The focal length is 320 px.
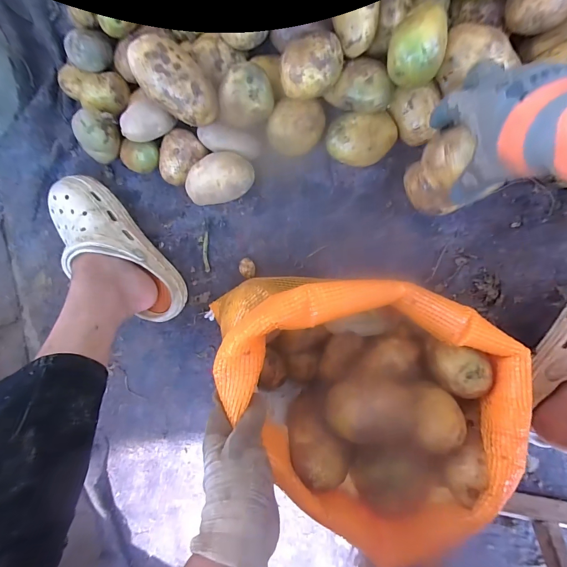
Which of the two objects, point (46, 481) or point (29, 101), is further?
point (29, 101)

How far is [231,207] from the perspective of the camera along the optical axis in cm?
49.5

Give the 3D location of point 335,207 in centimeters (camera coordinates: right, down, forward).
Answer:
(7.6, -11.1, 47.1)

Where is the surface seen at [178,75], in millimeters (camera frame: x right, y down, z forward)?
(-124, -248, 383)

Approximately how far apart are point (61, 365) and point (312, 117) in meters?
0.419

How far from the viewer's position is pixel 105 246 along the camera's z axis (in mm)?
437

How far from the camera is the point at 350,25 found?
1.183 feet

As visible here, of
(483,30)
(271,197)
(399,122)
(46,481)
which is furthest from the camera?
(271,197)

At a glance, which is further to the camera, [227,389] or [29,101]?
[29,101]

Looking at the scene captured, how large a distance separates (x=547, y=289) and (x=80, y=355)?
22.51 inches

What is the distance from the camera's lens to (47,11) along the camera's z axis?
52.8 cm

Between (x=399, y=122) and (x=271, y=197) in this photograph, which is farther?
(x=271, y=197)

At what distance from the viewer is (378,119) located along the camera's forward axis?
0.409m

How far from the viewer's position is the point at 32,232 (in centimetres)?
52.9

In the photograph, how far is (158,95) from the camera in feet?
1.287

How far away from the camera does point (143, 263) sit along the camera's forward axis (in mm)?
461

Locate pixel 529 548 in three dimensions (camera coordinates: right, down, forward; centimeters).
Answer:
(34.0, 36.7, 44.5)

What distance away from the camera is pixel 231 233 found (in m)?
0.497

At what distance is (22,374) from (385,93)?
19.84 inches

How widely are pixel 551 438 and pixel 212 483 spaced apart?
389 millimetres

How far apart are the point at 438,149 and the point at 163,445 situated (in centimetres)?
57.7

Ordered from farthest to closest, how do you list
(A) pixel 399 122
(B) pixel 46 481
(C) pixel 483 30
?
(A) pixel 399 122 > (C) pixel 483 30 > (B) pixel 46 481

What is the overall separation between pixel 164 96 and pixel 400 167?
322 millimetres
